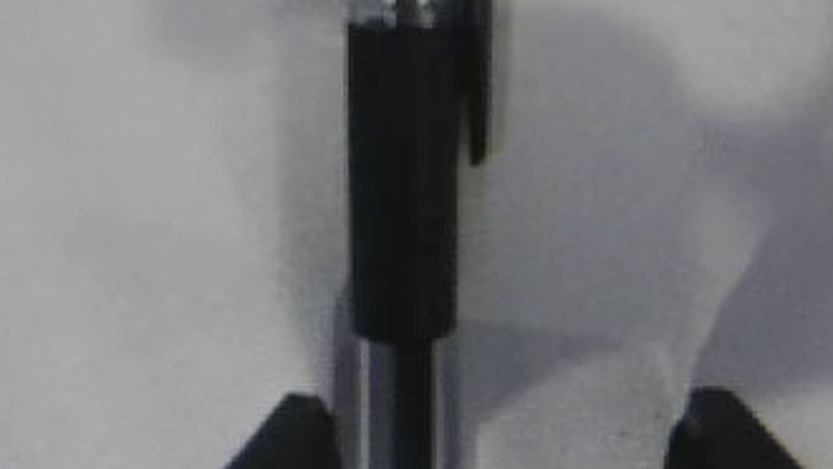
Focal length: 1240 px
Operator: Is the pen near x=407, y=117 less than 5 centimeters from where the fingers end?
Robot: yes
